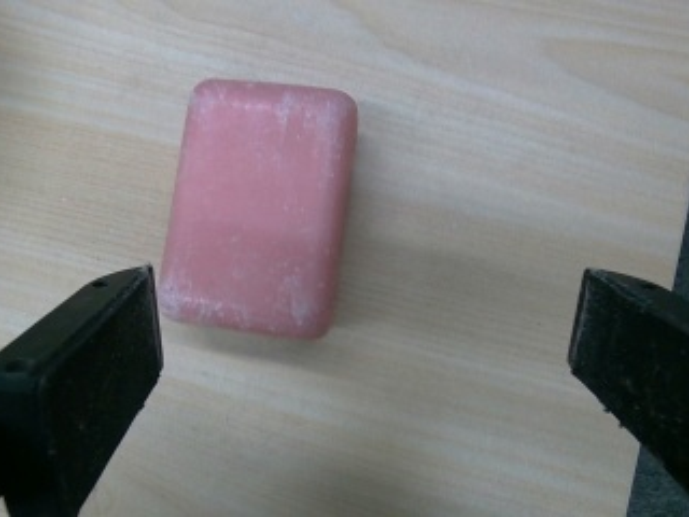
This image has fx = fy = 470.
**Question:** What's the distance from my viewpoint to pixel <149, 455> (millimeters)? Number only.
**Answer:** 164

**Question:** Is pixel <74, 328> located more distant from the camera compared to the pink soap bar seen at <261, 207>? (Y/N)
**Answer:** N

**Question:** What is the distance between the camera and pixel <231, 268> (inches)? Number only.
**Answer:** 5.3

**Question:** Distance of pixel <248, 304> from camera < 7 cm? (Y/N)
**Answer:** N

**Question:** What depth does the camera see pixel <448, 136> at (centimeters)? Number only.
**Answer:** 16.7

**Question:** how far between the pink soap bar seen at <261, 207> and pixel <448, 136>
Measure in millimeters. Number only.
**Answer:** 74

